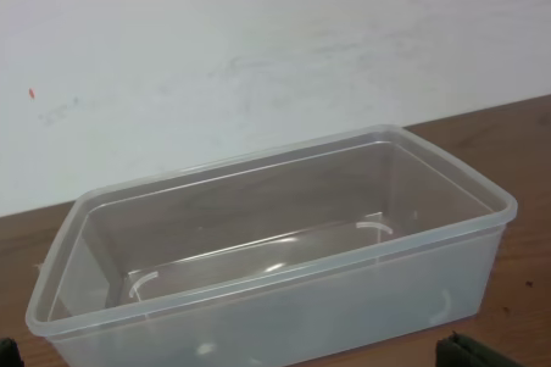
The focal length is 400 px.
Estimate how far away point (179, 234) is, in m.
0.417
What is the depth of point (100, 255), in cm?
37.9
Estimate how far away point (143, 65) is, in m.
0.539
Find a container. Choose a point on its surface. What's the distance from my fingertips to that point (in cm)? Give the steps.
Where the fingertips would meet: at (241, 355), depth ~ 9.5 cm
Container: at (238, 267), depth ~ 40.3 cm
Forward = object depth - fingertip depth = 40.3 - 9.5 = 30.8 cm
Right of the fingertips ~ -0.6 cm
Down from the fingertips ~ 1.9 cm
Distance = sqrt(forward**2 + right**2 + down**2) = sqrt(30.8**2 + (-0.6)**2 + 1.9**2) = 30.9 cm
